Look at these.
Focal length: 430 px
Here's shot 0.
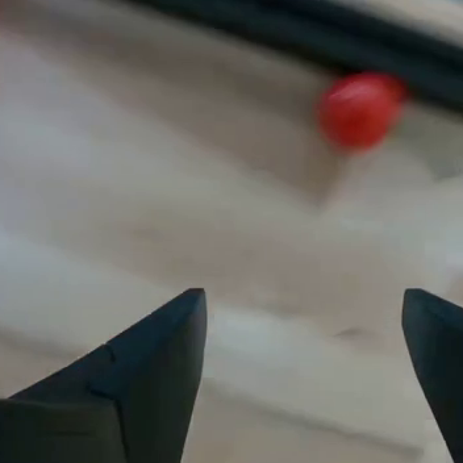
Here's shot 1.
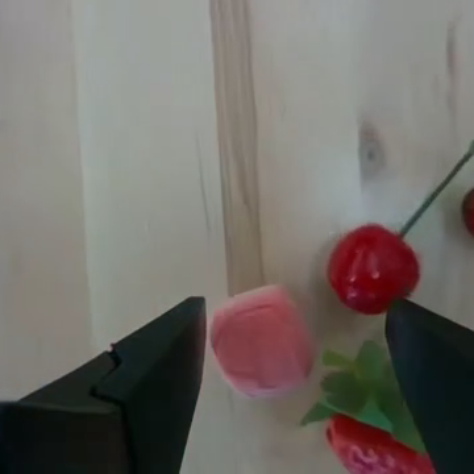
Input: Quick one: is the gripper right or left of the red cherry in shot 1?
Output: Left.
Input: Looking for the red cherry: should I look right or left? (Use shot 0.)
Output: Right.
